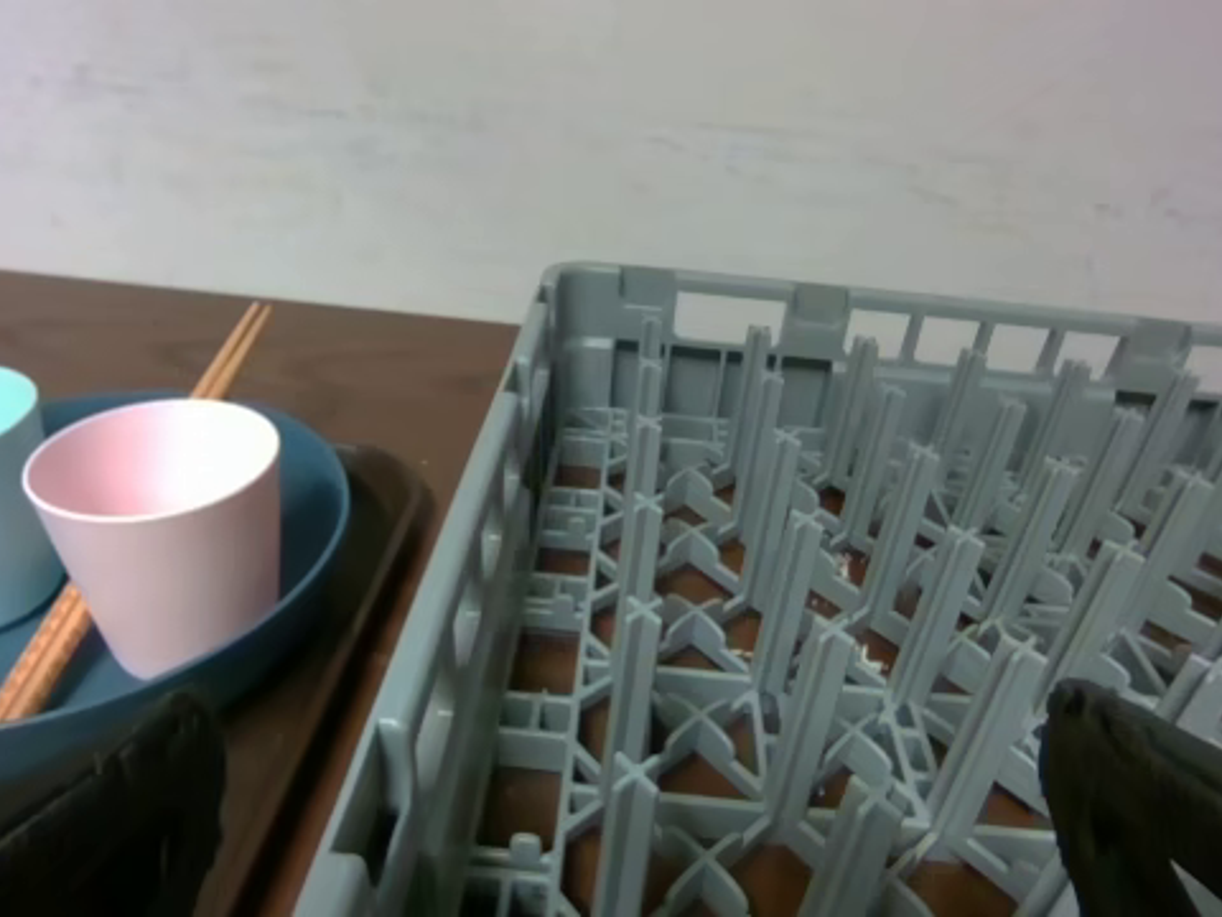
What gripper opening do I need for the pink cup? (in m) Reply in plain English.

I'd estimate 0.072 m.

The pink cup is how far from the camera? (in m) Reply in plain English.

I'd estimate 0.306 m.

